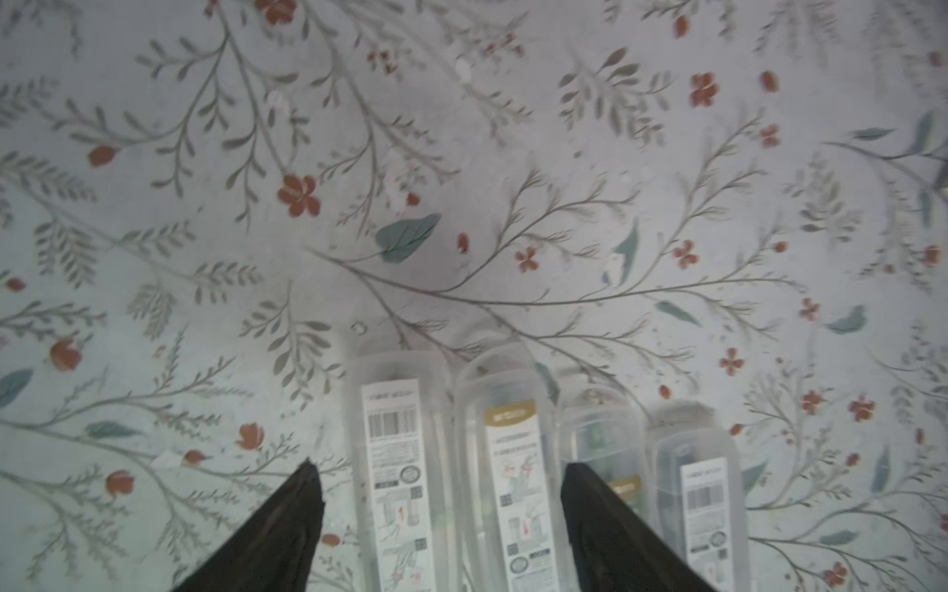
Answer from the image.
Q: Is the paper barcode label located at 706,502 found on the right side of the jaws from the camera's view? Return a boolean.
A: true
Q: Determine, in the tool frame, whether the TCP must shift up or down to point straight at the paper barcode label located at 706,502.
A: down
